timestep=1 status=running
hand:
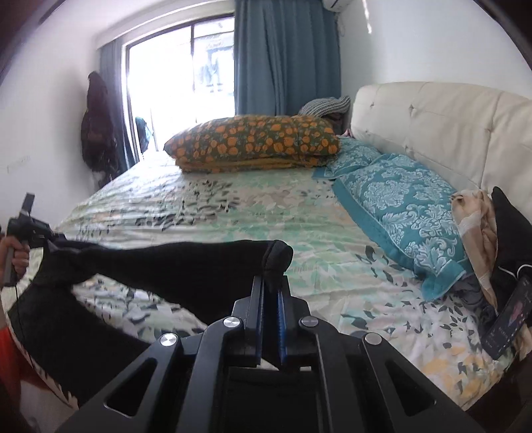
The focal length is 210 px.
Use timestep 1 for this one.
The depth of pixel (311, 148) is 980 mm.
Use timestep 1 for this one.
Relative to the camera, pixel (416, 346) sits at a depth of 230 mm.
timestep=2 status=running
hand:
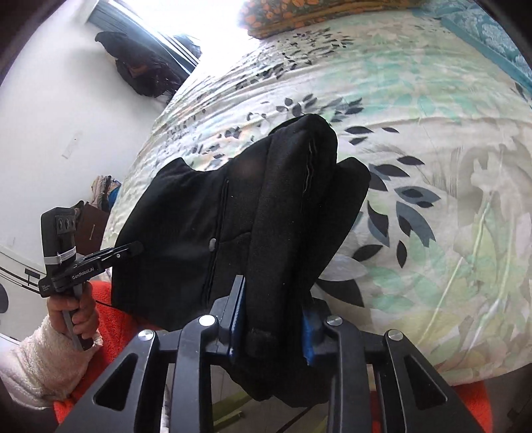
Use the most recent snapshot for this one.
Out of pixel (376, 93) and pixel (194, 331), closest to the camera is pixel (194, 331).
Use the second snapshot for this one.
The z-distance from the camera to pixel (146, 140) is 829 mm.
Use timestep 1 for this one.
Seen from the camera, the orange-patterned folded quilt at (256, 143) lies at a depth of 983 mm.
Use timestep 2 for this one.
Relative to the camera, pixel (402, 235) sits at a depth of 162 mm.
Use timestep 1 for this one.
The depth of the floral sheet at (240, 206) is 737 mm.
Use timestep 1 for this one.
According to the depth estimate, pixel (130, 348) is 244 mm from the camera.
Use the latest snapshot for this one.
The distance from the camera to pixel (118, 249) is 220 mm.
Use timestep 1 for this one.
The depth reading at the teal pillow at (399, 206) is 469 mm.
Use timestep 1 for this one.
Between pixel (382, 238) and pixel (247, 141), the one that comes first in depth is pixel (382, 238).
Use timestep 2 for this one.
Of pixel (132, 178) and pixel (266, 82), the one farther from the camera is pixel (132, 178).
